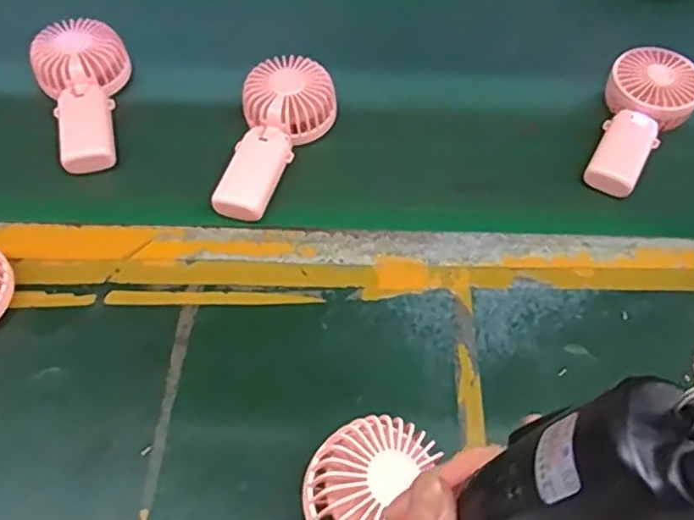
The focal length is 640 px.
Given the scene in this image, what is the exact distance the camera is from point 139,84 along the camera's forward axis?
665 mm

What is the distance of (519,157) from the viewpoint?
1.949 feet

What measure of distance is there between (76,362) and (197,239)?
13.5cm

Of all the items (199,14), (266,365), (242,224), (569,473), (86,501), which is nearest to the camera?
(569,473)

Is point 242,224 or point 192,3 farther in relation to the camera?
point 192,3

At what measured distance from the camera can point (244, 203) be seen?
55.4 centimetres

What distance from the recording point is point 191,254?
21.01 inches

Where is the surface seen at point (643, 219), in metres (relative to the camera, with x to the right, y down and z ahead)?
(0.266, -0.036, 0.560)

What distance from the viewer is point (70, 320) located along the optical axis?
1.634 feet

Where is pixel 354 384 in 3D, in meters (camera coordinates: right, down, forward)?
(0.006, 0.090, 0.465)

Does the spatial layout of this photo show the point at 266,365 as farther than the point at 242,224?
No

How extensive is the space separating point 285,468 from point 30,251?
0.281 metres

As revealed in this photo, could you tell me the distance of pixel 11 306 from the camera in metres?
0.500

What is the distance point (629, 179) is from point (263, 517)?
1.374ft

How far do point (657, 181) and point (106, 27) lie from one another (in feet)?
1.834

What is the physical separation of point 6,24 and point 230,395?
53.5 cm

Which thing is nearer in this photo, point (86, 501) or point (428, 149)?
point (86, 501)

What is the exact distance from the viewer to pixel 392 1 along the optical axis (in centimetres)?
75.4

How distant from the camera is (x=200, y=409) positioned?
17.92 inches

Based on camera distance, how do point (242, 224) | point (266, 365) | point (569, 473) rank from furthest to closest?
point (242, 224)
point (266, 365)
point (569, 473)

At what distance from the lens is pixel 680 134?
24.39 inches

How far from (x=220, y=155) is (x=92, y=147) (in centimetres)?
11.0

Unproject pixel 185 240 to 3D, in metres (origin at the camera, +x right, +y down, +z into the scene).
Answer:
(-0.136, -0.017, 0.544)
